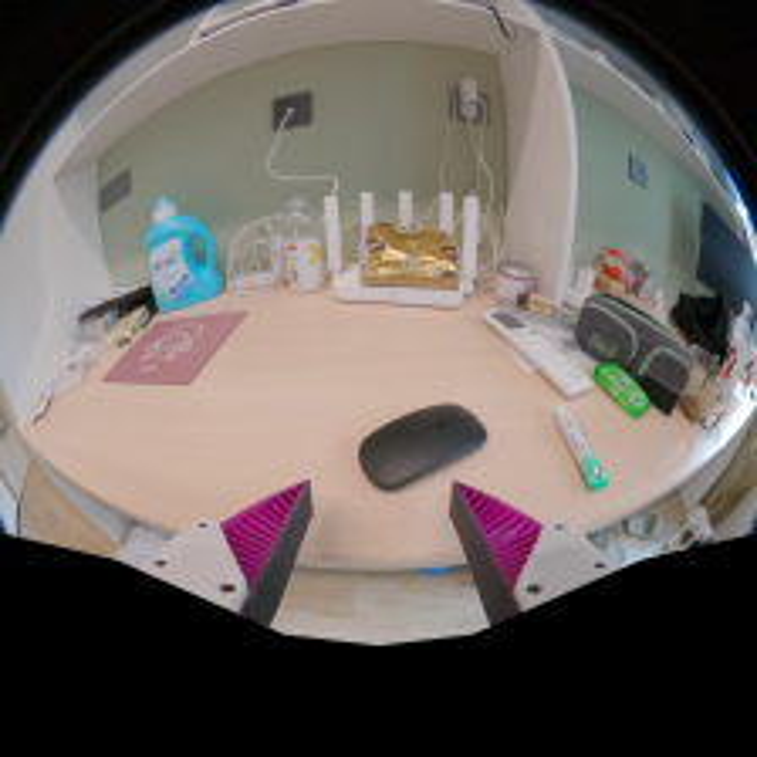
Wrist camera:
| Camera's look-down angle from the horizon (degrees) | 38 degrees |
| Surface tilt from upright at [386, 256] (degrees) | 38 degrees |
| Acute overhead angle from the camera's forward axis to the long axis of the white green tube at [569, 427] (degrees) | 4 degrees |
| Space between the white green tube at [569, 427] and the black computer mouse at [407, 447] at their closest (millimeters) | 85 mm |
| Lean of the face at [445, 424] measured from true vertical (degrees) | 83 degrees |
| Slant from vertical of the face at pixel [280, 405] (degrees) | 90 degrees |
